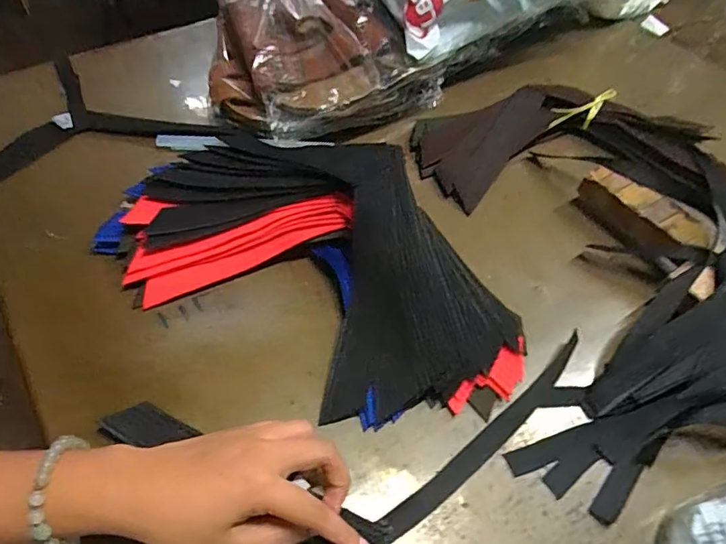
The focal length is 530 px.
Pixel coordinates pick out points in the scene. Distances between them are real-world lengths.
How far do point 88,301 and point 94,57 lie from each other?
0.399 metres

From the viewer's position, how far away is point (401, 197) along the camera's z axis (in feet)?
1.408

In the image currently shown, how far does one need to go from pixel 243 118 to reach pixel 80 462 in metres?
0.358

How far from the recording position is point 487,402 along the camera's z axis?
38.7cm

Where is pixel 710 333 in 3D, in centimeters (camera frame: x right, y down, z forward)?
(24.4, 4.4, 39.6)

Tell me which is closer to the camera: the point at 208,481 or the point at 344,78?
the point at 208,481

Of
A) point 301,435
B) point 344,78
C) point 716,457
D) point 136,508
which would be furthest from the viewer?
point 344,78

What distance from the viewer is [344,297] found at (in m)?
0.424

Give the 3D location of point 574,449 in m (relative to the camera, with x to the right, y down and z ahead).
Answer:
(0.145, 0.123, 0.377)

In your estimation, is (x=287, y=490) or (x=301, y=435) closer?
(x=287, y=490)

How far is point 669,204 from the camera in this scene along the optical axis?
48.8 centimetres

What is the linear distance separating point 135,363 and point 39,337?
8.7cm

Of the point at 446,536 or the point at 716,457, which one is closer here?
the point at 446,536

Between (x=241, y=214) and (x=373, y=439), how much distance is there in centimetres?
21.3

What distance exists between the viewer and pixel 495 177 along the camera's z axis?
544 mm

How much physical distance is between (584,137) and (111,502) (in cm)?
55.9

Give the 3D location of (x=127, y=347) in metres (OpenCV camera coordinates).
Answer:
(-0.181, 0.058, 0.391)

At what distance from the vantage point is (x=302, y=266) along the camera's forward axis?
44.1 cm

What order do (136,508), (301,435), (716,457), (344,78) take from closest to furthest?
(136,508)
(301,435)
(716,457)
(344,78)

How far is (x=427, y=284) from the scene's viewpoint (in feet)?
1.349

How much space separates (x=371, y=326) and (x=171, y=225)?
190 millimetres

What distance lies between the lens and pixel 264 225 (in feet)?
1.443

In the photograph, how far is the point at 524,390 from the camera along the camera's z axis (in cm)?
39.6
